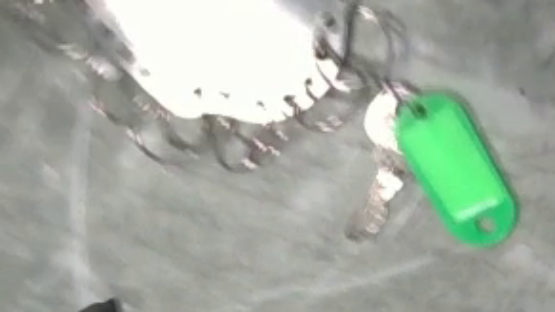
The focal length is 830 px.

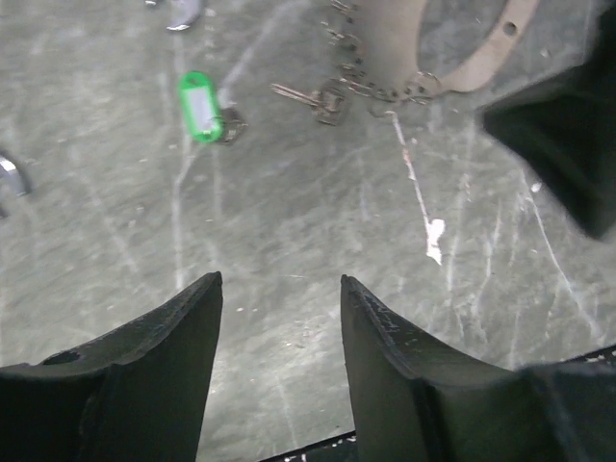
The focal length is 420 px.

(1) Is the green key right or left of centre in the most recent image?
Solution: left
